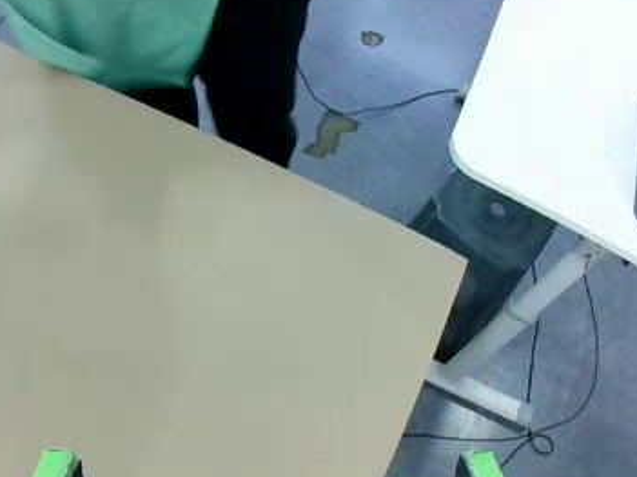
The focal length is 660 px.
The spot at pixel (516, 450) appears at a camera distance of 5.3 feet.
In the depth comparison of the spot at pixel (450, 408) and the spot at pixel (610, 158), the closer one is the spot at pixel (610, 158).
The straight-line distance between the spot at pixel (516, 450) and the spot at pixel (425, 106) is 3.7 feet.
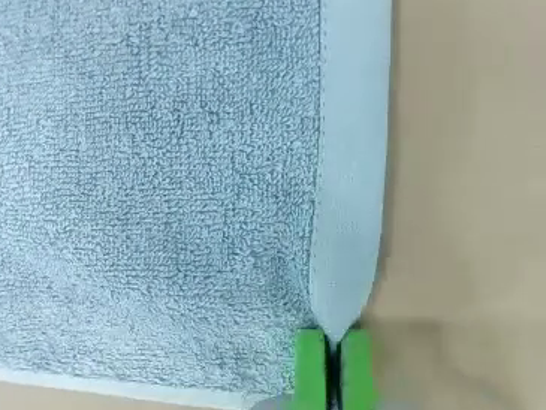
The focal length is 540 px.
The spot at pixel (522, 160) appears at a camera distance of 0.4 feet.
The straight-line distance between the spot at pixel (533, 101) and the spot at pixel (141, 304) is 0.4 feet.
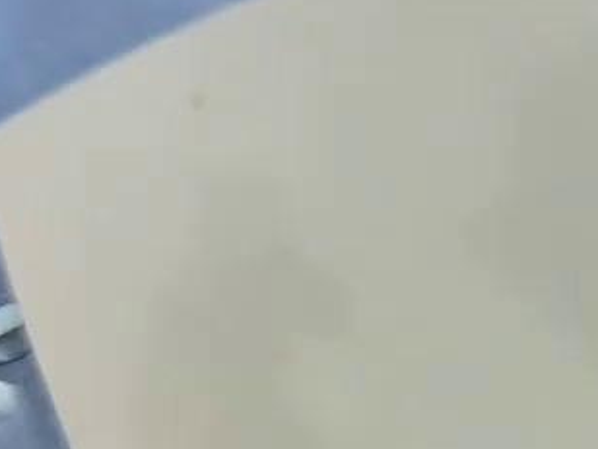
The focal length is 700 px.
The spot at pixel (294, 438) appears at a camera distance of 2.0 feet.
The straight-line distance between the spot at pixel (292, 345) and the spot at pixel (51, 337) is 0.8 feet.
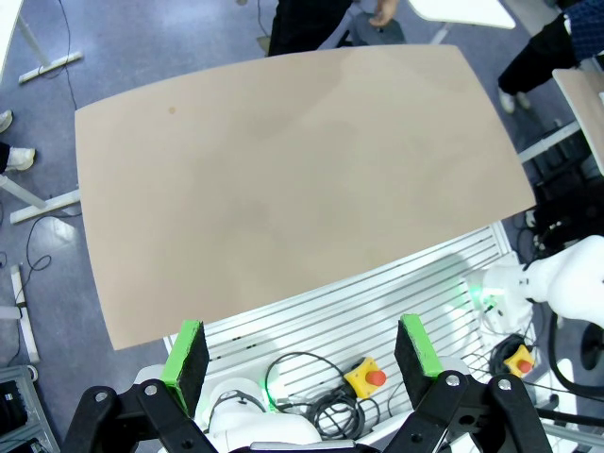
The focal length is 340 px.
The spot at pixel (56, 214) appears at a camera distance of 4.8 feet.
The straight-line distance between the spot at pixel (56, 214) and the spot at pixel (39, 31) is 5.2 feet.
